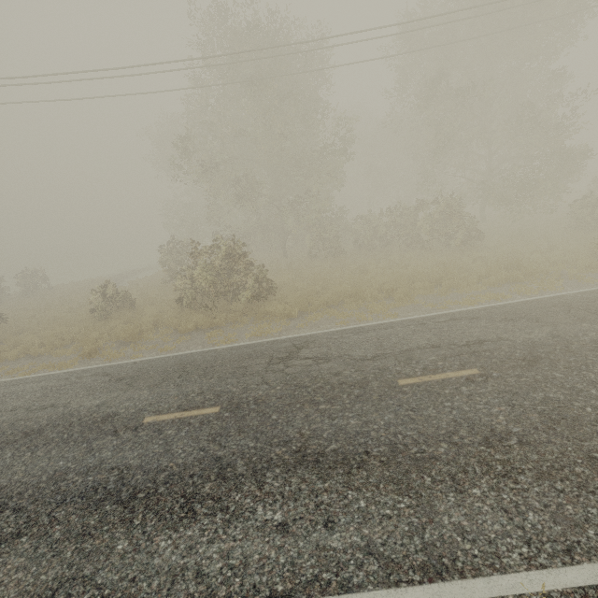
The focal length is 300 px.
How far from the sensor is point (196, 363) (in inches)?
367

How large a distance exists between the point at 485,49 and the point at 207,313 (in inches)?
905

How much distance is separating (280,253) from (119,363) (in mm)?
17769

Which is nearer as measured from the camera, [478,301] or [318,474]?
[318,474]

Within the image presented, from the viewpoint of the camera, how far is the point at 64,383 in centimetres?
946

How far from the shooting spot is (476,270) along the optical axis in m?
13.2

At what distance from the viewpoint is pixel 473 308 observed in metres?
9.95

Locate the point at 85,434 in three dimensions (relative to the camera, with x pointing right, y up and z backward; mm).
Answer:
(-4806, -3039, -6730)

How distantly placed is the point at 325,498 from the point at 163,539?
238cm

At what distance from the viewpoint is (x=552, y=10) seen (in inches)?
636

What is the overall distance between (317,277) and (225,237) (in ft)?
37.0

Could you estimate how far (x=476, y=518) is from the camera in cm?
388

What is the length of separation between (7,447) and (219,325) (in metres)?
7.06

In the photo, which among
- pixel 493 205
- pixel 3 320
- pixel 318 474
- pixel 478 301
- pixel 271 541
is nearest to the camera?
pixel 271 541

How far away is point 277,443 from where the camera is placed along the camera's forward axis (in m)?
5.56

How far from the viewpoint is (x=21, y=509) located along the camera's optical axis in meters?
5.10

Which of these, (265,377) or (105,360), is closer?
(265,377)

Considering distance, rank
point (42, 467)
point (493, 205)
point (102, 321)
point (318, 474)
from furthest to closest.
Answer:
point (493, 205) > point (102, 321) > point (42, 467) > point (318, 474)

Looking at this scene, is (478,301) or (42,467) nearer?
(42,467)

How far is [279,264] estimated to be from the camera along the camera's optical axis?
21359 millimetres

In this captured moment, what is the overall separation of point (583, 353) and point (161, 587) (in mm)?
8795

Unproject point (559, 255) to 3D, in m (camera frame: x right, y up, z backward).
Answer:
(11.69, 1.95, -13.43)

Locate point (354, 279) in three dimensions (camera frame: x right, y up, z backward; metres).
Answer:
(2.68, 0.92, -14.40)
